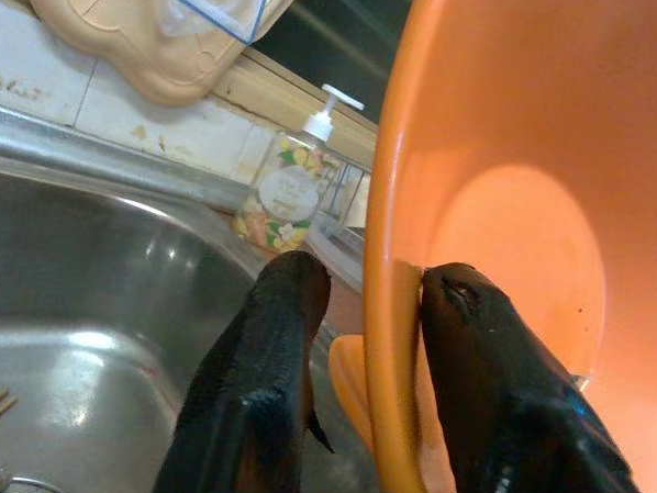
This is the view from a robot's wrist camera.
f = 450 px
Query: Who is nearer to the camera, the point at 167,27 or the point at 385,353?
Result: point at 385,353
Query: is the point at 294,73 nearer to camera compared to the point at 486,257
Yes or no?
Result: No
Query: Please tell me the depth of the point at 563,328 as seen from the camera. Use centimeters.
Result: 14.3
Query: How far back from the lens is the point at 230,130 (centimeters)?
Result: 52.6
